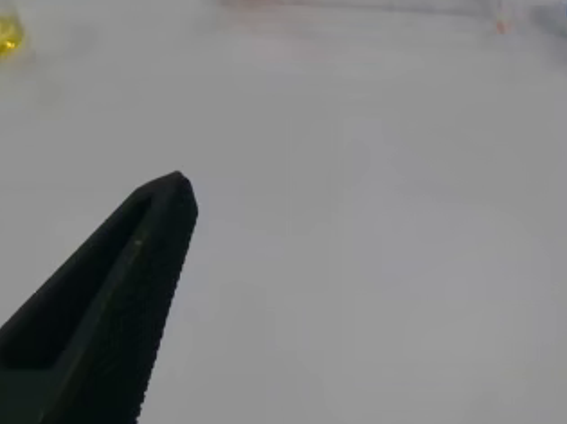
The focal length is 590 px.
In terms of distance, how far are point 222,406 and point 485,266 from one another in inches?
5.65

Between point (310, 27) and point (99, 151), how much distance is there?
205 mm

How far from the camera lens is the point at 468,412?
0.232 m

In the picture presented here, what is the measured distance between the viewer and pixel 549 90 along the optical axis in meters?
0.400

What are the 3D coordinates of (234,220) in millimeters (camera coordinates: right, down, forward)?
(-25, 4, 322)

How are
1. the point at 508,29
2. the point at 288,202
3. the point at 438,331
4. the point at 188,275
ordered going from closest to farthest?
the point at 438,331 < the point at 188,275 < the point at 288,202 < the point at 508,29

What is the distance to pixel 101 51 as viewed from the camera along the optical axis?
1.525ft

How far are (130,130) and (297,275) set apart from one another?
162 millimetres

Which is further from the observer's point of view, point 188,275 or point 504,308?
point 188,275

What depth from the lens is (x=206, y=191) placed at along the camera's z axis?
0.341m

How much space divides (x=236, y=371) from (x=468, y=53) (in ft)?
1.035

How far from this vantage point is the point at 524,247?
0.964ft

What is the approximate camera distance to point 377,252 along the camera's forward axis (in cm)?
29.9

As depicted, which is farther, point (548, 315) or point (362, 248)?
point (362, 248)

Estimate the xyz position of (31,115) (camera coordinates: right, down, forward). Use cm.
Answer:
(-15.9, -6.2, 40.5)

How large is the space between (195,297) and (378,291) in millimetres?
87

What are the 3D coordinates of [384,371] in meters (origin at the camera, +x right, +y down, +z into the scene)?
(0.044, 0.069, 0.249)

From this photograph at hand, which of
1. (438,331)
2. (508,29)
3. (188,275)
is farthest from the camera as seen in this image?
(508,29)

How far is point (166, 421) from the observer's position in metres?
0.241

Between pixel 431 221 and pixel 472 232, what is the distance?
0.023 m

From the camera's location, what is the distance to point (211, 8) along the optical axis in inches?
20.21

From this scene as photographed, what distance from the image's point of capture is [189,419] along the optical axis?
0.241 metres

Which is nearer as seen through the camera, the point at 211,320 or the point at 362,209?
the point at 211,320
